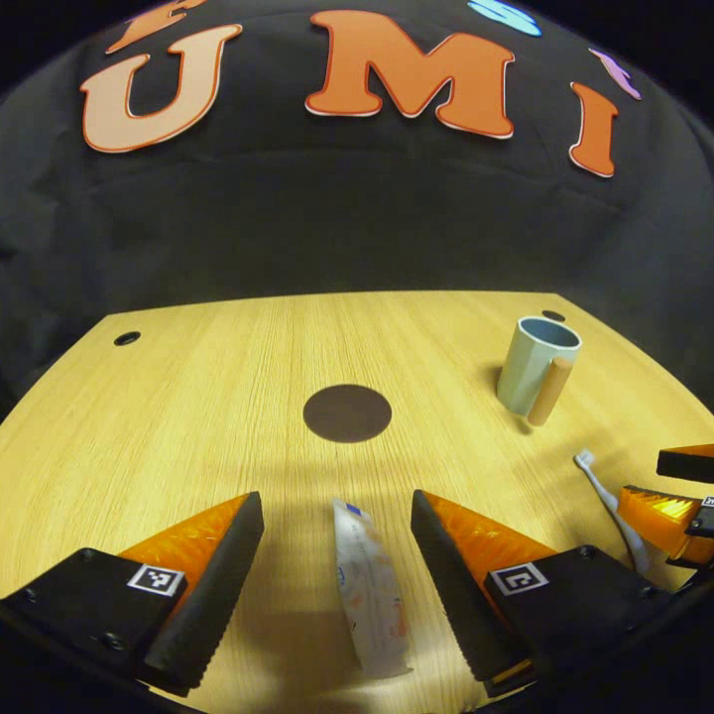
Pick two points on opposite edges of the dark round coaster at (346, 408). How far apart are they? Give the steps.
Physical size ≈ 9.1 cm
Edges: (303, 413), (391, 413)
Size in the image = 391 - 303 = 88 px
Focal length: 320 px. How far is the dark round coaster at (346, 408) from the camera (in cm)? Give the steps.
Depth = focal length · physical size / size in the image = 320 · 9.1 / 88 = 33.1 cm
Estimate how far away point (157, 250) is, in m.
0.492
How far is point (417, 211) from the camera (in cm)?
50.8
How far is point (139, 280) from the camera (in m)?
0.522
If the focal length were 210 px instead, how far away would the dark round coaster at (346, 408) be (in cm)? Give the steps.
Depth = focal length · physical size / size in the image = 210 · 9.1 / 88 = 21.7 cm
